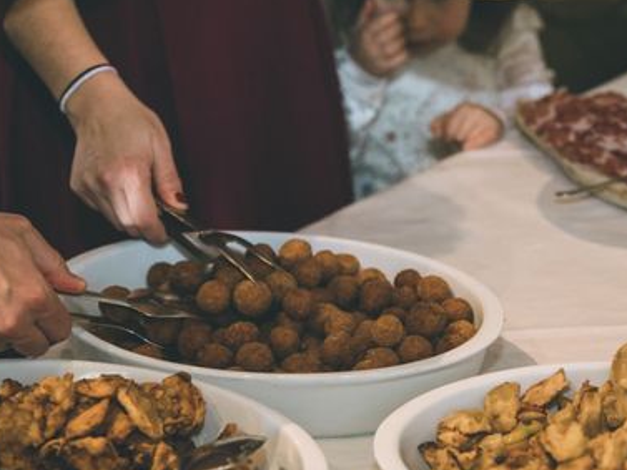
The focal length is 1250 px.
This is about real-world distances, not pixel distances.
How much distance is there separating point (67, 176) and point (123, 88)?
0.35 metres

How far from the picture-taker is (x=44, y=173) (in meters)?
1.78

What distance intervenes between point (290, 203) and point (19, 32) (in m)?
0.52

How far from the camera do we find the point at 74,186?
1.48 meters

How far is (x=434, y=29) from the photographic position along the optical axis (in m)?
2.35

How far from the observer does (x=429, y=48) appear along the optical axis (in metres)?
2.45

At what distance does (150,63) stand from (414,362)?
2.59 ft

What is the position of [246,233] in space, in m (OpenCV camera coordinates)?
(-0.08, 0.00, 1.43)

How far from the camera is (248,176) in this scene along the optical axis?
1.84m

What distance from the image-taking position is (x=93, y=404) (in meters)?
0.99

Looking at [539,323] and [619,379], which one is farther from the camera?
[539,323]

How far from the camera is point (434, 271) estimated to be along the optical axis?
1.34 meters

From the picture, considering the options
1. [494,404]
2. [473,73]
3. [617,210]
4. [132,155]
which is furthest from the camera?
[473,73]

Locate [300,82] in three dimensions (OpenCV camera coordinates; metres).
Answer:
(-0.02, -0.23, 1.88)

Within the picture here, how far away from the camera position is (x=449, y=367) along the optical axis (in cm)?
113

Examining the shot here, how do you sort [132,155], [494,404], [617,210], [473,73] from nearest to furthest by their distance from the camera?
1. [494,404]
2. [132,155]
3. [617,210]
4. [473,73]

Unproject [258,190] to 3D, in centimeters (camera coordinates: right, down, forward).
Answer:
(-8, -7, 187)

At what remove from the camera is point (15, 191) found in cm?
178

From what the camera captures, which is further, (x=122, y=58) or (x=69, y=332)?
(x=122, y=58)

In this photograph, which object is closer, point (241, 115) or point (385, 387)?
point (385, 387)

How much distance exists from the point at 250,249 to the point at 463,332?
262 mm

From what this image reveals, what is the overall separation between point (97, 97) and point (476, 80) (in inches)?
45.6

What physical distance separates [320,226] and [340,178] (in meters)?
0.31
